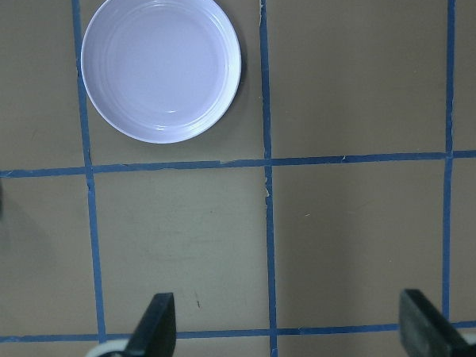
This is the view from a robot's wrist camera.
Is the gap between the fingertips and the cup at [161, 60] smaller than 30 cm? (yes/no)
no
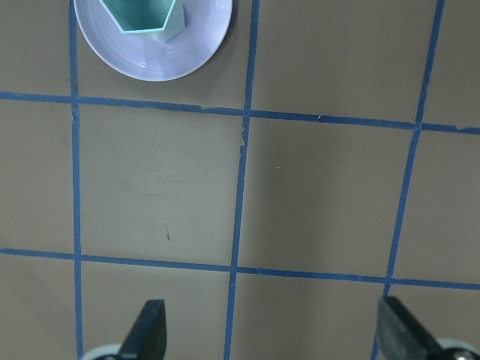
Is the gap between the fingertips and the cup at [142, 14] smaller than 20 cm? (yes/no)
no
